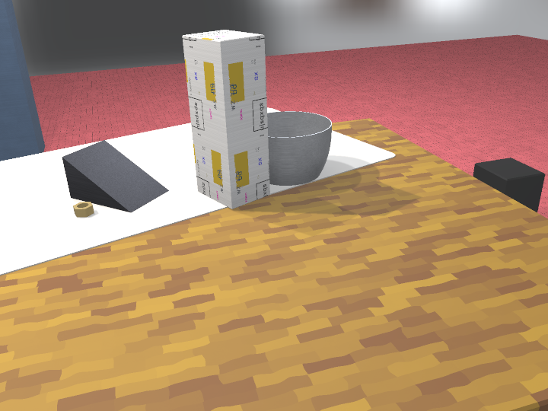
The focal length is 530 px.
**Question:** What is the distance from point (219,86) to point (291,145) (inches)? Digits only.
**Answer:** 4.7

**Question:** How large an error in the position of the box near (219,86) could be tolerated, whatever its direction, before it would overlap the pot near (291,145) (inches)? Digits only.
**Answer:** 0.2

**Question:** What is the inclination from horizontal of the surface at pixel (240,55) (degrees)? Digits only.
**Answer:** 90

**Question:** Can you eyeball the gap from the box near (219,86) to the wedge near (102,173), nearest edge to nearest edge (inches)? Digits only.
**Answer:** 1.4

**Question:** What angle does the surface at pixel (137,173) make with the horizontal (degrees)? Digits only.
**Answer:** 29

